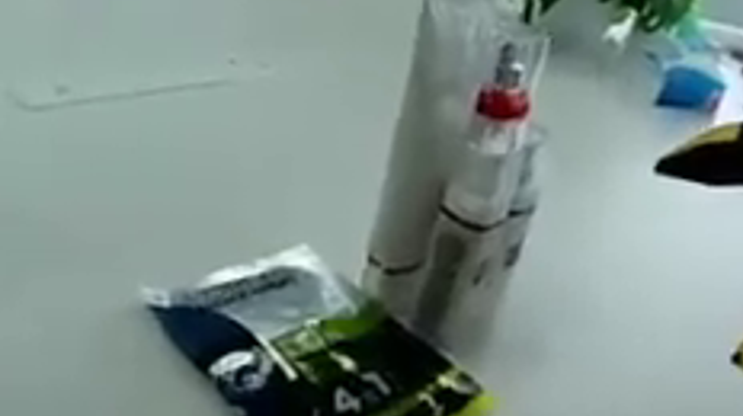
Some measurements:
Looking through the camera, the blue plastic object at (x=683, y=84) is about 88.9 centimeters away.
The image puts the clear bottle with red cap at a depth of 33.5 centimeters.
